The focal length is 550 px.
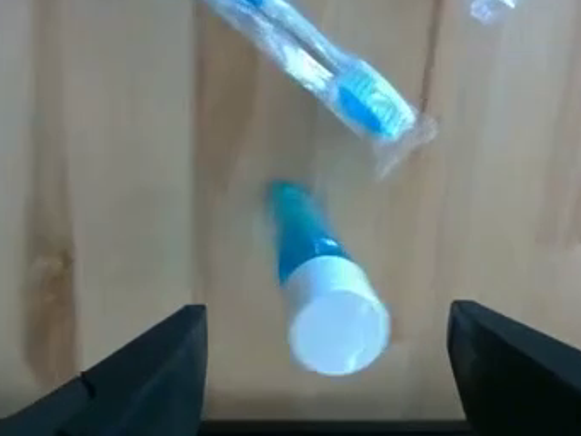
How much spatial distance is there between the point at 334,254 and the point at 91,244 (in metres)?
0.106

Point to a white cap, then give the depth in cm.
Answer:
(322, 297), 12.3 cm

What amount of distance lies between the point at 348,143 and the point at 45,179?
0.357 feet

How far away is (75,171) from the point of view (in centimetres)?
19.7

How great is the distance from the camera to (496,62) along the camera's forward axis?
196mm

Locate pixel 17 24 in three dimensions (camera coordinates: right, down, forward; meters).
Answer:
(-0.089, -0.063, 0.181)

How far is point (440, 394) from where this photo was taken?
235 mm

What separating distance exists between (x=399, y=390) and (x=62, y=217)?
152 mm

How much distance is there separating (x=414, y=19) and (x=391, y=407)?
0.156 meters

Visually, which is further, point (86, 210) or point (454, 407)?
point (454, 407)

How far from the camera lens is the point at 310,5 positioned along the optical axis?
7.31 inches

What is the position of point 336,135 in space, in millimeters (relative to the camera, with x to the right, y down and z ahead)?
(16, -29, 199)

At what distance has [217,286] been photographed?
0.213 metres

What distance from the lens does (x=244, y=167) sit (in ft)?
0.658

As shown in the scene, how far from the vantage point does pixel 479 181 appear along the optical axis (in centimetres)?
20.9

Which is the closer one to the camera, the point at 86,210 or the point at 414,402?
the point at 86,210

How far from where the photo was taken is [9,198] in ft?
0.650

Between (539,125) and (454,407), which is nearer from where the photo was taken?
(539,125)
